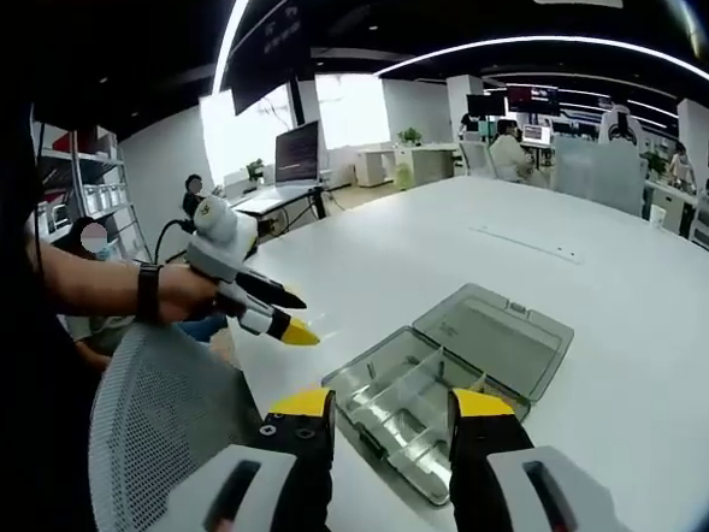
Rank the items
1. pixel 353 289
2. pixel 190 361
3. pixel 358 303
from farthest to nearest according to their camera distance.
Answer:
pixel 353 289 → pixel 358 303 → pixel 190 361

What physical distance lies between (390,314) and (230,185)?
8.721 ft

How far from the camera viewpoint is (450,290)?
38.9cm

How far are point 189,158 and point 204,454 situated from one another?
4914 mm

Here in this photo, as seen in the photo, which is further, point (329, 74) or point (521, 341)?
point (329, 74)

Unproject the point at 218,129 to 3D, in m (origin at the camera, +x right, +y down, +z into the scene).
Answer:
(-2.502, -2.459, 3.630)

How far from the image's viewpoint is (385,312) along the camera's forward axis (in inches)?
14.86

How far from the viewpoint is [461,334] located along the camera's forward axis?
0.264m

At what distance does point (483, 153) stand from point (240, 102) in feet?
6.658

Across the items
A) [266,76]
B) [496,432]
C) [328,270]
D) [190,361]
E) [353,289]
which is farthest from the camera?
[266,76]

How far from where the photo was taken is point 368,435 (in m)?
0.172

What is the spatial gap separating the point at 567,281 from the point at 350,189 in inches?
198.17

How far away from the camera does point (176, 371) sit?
217 mm

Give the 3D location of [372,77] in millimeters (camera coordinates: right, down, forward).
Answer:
(275, -4269, 4597)

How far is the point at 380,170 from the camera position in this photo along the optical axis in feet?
15.656

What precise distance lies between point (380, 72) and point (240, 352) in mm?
6187

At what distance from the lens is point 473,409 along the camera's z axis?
0.077 m

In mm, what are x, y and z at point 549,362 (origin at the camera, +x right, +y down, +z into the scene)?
(195, 97, 187)

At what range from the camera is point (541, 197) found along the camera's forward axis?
754 mm

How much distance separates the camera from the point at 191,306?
8.98 inches

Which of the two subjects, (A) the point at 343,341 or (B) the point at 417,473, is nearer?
(B) the point at 417,473

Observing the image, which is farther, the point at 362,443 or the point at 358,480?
the point at 362,443

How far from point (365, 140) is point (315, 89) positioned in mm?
1576
